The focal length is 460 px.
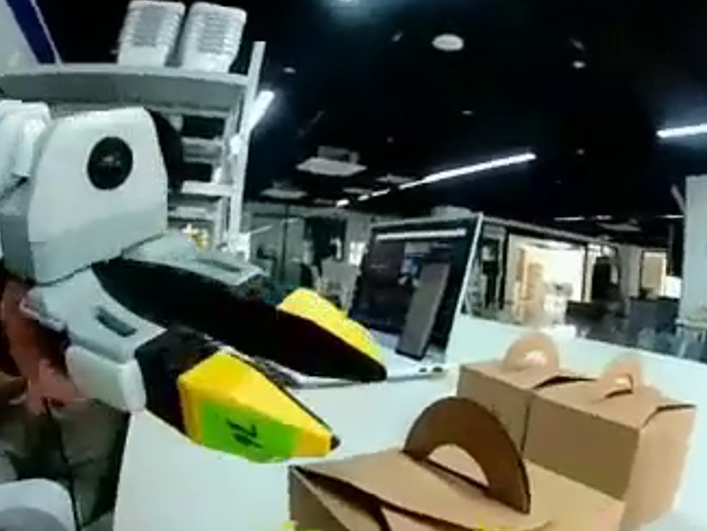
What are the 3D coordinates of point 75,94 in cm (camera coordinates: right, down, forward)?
(-153.1, -97.6, 206.1)

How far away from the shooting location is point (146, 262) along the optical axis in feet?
0.61

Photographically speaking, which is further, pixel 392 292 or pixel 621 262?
pixel 621 262

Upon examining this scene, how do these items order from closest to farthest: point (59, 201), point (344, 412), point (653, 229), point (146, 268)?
point (59, 201)
point (146, 268)
point (344, 412)
point (653, 229)

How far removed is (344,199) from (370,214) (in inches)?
16.06

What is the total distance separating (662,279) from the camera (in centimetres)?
467.1

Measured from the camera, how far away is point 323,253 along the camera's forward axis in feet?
19.58

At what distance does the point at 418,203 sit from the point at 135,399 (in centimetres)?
597.8

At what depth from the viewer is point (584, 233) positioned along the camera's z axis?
17.385ft

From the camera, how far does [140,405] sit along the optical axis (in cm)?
14.1

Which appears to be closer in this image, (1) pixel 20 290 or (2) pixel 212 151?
(1) pixel 20 290

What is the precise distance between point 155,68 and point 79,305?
217.2 centimetres

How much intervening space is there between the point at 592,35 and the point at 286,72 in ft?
8.51

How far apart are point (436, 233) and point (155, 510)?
646mm

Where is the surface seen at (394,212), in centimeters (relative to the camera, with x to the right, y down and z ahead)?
(54.1, -71.3, 606.8)

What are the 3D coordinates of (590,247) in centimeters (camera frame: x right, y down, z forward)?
(295.1, -29.6, 521.9)

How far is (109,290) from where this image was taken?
0.17 metres

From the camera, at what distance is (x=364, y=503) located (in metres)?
0.14

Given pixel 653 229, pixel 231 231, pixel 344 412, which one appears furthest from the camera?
pixel 653 229

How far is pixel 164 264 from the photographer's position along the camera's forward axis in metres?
0.19

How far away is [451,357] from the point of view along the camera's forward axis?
83.4cm

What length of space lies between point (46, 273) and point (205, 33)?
2349mm

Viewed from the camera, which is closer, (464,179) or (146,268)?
(146,268)
